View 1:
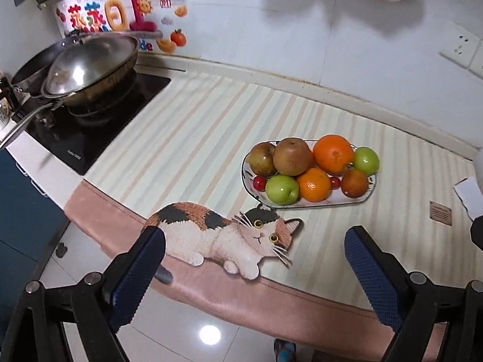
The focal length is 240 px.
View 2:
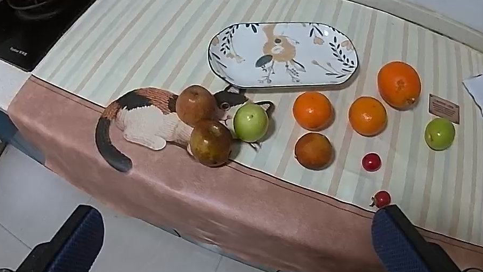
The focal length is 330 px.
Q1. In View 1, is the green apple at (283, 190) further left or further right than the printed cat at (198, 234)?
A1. right

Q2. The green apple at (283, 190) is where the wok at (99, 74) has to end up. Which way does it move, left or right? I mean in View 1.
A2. right

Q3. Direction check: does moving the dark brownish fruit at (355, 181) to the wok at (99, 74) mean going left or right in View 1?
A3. left

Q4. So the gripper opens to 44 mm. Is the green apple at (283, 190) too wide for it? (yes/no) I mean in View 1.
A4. Yes

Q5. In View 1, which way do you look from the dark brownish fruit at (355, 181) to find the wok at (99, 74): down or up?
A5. up

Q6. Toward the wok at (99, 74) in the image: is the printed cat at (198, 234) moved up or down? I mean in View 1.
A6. up

